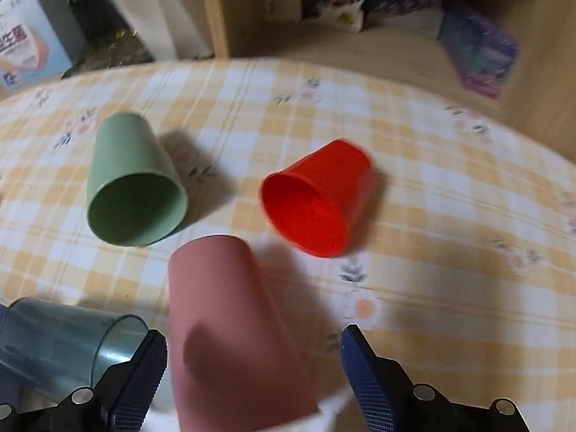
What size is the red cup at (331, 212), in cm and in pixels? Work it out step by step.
Real size ≈ 5.9 cm
Opposite edges: (303, 158), (348, 243)
Size in pixels = √((348 - 303)² + (243 - 158)²) = 96 px
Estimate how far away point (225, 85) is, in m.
0.300
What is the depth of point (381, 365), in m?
0.085
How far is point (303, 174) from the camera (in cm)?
16.3
